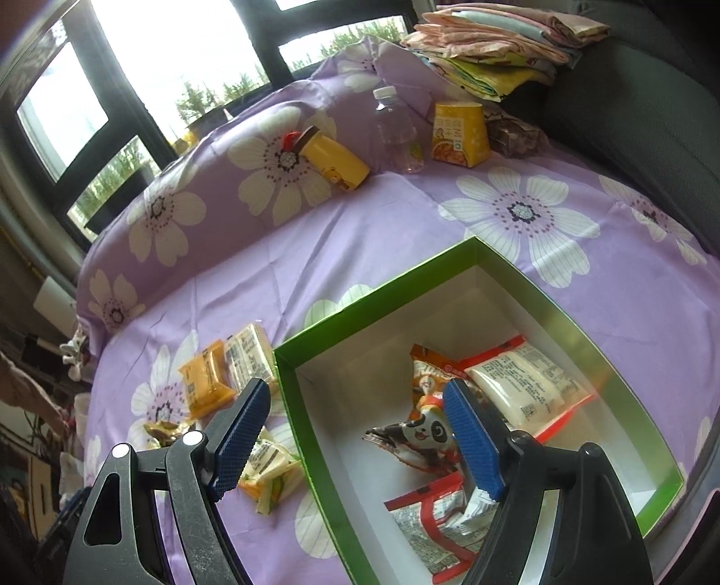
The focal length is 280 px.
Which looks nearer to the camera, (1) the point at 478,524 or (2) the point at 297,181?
(1) the point at 478,524

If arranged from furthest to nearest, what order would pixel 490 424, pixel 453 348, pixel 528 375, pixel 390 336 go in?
pixel 390 336, pixel 453 348, pixel 528 375, pixel 490 424

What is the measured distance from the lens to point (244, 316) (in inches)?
14.66

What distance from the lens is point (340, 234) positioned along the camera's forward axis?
39.8cm

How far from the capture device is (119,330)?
0.520 m

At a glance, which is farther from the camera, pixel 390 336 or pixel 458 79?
pixel 458 79

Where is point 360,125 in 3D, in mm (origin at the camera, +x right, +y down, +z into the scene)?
(6, -343, 441)

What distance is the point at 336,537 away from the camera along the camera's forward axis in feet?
0.396

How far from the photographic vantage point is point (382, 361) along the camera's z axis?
263 mm

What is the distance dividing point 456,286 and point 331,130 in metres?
0.398

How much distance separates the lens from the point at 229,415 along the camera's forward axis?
8.6cm

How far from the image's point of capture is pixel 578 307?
22.5 cm

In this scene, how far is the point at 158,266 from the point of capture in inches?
20.07

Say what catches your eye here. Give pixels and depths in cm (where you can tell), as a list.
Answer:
- green box [288, 360]: 23.5 cm
- orange packet [428, 369]: 20.3 cm
- clear red-edged packet [522, 383]
- red-and-white packet [428, 522]: 14.1 cm
- panda-print packet [414, 441]: 17.1 cm

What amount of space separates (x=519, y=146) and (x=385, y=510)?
0.588 m

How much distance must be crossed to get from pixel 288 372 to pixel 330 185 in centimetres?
39.9

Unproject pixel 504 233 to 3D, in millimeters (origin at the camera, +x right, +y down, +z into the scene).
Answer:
(188, -95, 311)

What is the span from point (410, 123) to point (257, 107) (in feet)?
1.178
